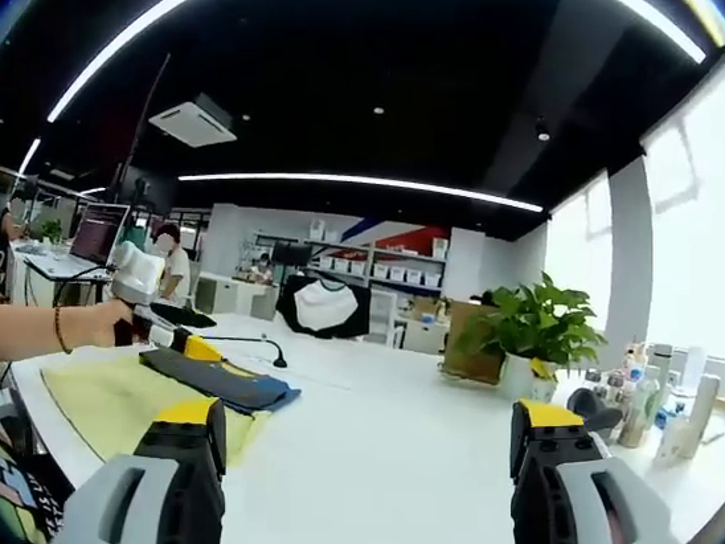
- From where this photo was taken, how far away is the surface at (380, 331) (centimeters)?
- 249.2 centimeters
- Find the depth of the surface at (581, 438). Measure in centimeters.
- 5.6 centimeters
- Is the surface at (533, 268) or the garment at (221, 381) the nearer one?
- the garment at (221, 381)
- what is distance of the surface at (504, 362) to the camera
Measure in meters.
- 0.723 meters
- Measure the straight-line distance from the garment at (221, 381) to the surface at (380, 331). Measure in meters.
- 2.093 meters
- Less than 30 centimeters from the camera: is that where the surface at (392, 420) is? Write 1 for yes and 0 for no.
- 0
